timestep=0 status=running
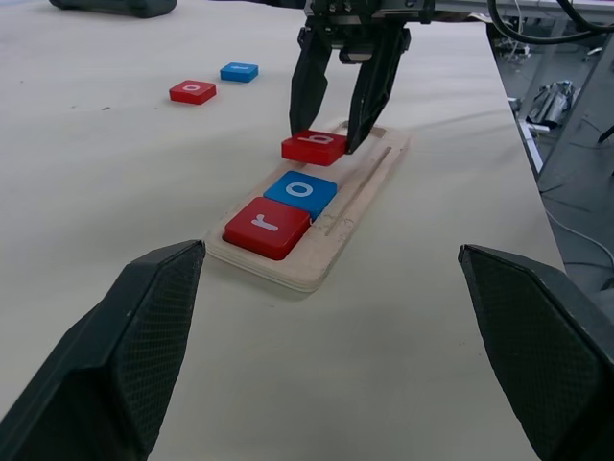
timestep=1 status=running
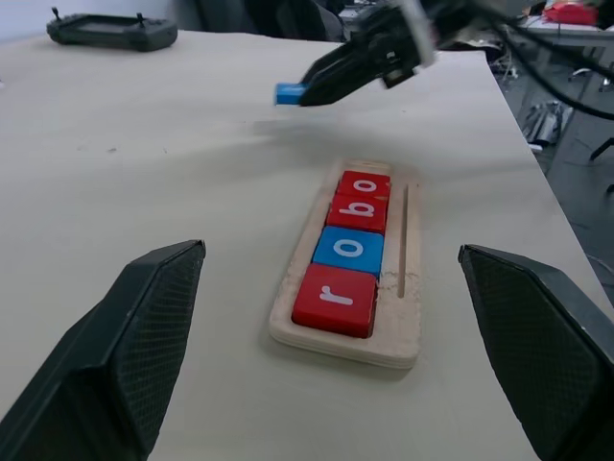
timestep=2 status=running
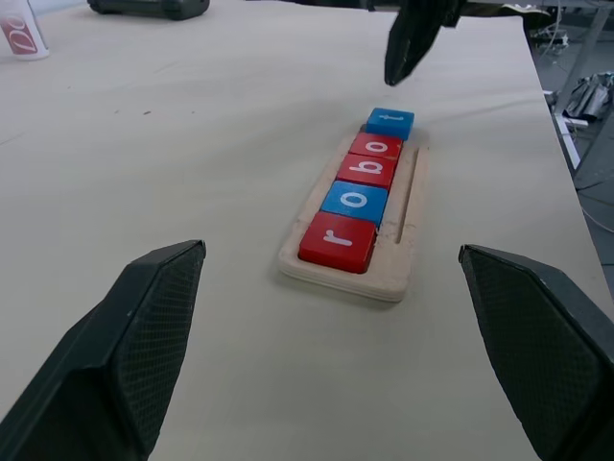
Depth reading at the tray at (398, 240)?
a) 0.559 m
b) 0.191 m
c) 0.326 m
b
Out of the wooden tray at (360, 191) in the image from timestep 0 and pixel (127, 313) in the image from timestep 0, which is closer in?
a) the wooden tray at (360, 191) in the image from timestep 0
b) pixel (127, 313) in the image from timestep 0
b
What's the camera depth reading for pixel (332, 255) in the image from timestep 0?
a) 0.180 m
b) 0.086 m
a
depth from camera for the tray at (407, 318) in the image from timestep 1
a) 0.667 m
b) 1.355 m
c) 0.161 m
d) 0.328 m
c
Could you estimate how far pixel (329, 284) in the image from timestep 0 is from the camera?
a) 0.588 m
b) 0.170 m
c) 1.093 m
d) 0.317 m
b
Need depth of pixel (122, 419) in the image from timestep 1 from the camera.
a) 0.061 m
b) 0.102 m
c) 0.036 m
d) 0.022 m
a
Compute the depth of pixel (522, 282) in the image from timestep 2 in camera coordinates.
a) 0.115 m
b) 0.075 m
b
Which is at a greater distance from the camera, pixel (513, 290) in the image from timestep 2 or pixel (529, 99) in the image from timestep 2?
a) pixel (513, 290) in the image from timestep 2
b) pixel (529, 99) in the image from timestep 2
b
